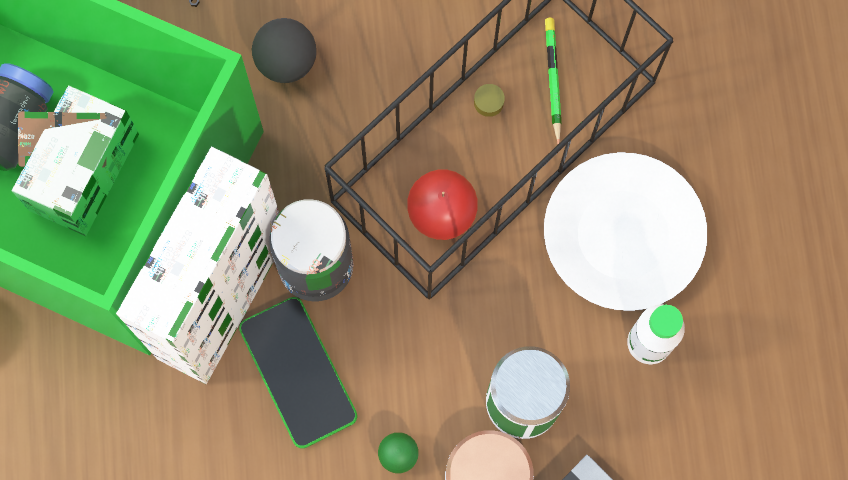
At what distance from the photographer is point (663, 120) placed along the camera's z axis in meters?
1.638

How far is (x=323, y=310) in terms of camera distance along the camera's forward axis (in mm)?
1585

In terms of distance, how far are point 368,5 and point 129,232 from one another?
34.8 cm

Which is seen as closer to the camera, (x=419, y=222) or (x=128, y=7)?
(x=128, y=7)

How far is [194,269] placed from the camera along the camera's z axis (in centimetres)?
136.1

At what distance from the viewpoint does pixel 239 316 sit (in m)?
1.562

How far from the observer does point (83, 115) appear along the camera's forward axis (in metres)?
1.549

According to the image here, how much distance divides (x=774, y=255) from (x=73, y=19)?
73.9 centimetres

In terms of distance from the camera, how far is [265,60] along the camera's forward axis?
5.226ft

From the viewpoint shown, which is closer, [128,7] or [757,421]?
[128,7]

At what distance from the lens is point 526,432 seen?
1503mm

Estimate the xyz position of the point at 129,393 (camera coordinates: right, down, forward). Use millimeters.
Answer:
(-294, 153, 1562)

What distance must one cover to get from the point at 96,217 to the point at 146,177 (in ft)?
0.214

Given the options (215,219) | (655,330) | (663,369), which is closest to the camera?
(215,219)

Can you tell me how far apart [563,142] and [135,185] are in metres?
0.446

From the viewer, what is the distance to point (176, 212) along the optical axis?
4.508ft

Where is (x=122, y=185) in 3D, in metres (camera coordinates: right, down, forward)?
(-0.310, -0.056, 1.613)
